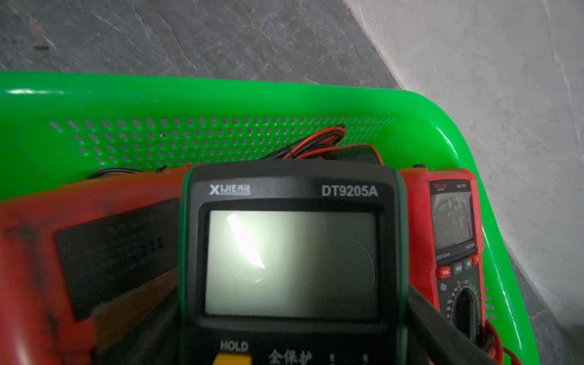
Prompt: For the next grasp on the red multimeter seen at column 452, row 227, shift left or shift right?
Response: right

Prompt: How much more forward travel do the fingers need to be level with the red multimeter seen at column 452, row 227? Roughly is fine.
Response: about 57 millimeters

